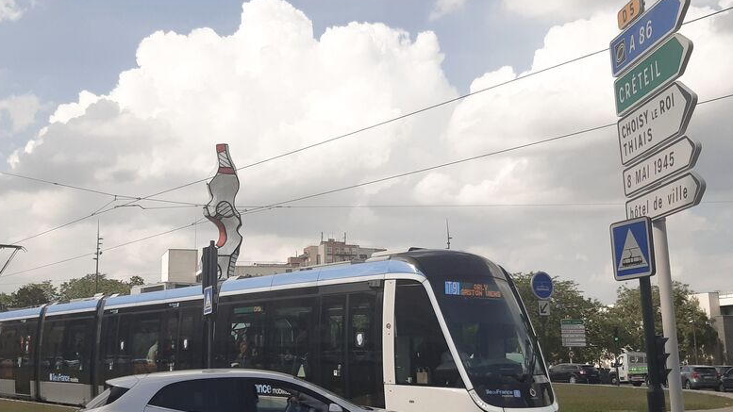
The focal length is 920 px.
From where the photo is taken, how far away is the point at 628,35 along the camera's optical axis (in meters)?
9.57

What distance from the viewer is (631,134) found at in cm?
938

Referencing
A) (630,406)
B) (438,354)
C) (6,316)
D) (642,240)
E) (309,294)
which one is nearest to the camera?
(642,240)

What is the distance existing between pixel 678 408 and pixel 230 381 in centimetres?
446

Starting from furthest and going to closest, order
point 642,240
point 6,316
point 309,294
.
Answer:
point 6,316 → point 309,294 → point 642,240

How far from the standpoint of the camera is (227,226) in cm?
2775

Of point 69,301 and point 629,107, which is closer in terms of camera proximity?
point 629,107

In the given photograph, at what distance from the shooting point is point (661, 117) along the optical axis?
878 centimetres

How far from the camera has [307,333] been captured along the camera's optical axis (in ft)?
56.6

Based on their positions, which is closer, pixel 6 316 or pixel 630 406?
pixel 630 406

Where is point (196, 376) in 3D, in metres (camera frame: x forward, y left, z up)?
(9.66, 1.79, -1.80)

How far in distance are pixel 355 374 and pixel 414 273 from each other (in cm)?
211

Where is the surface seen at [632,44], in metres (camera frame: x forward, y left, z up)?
(9.47, -2.69, 1.63)

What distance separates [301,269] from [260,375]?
9208 millimetres

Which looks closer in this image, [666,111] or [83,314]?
[666,111]

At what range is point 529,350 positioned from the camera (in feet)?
48.2

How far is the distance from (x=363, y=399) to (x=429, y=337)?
1.79 meters

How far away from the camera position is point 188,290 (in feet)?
73.7

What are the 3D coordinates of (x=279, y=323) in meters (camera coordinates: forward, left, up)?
(18.08, 1.71, -2.32)

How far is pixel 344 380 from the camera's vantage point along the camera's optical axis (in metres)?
16.1

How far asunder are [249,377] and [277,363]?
8304mm

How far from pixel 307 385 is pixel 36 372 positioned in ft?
72.7

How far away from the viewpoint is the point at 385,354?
600 inches
